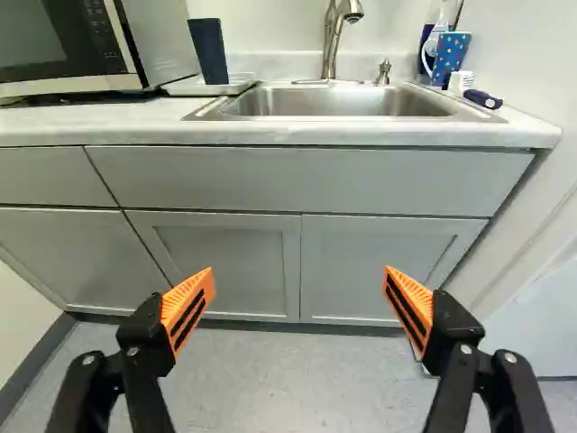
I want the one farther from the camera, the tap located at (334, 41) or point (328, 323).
Point (328, 323)

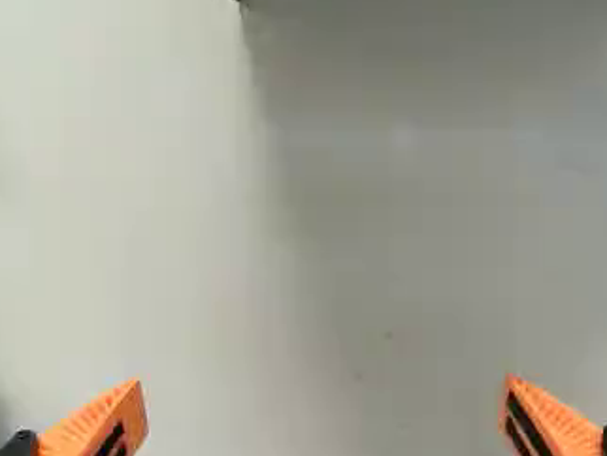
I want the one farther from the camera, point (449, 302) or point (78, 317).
Point (78, 317)

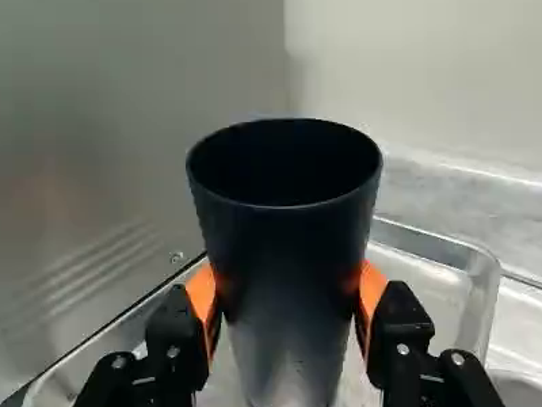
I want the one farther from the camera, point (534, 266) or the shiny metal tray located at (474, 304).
Point (534, 266)

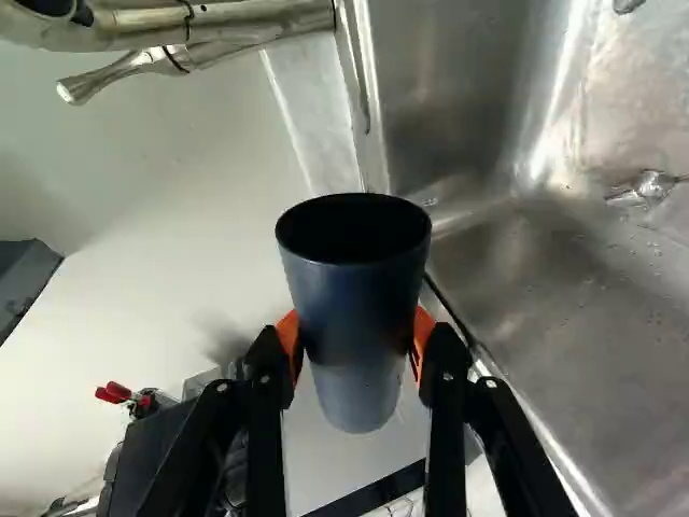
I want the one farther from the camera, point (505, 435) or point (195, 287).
Point (195, 287)

